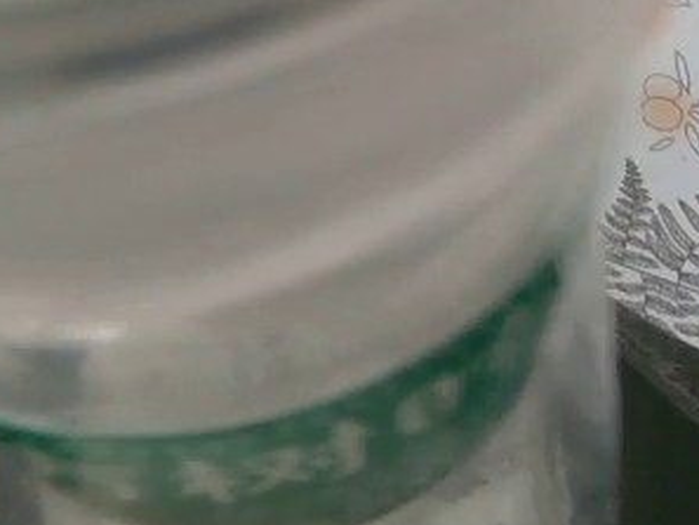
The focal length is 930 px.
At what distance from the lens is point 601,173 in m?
0.232

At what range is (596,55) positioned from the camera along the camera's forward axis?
0.801 ft

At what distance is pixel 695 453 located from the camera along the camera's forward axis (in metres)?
0.088

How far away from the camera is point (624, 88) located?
24.2 cm

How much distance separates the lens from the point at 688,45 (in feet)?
0.810

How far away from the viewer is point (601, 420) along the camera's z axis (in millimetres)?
116
